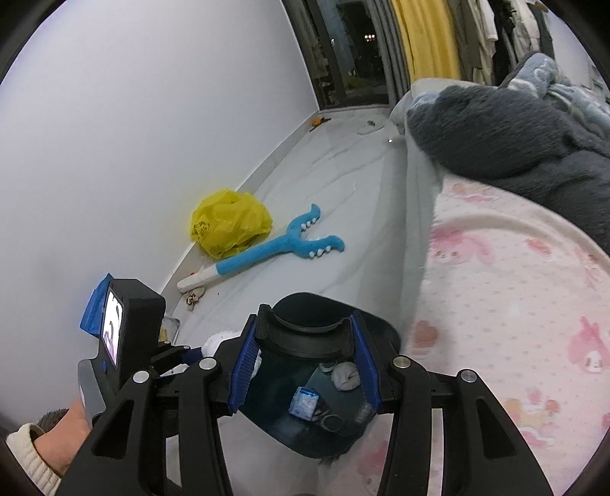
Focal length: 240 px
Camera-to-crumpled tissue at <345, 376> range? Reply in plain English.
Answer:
The depth of the crumpled tissue at <345, 376> is 48.6 centimeters.
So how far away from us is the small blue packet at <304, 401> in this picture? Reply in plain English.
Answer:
The distance from the camera to the small blue packet at <304, 401> is 46.6 centimeters.
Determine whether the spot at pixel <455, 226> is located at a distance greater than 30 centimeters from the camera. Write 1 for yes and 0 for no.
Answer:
0
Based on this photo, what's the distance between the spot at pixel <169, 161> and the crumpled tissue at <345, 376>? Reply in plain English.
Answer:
As the crow flies, the spot at pixel <169, 161> to the crumpled tissue at <345, 376> is 96.8 centimeters.
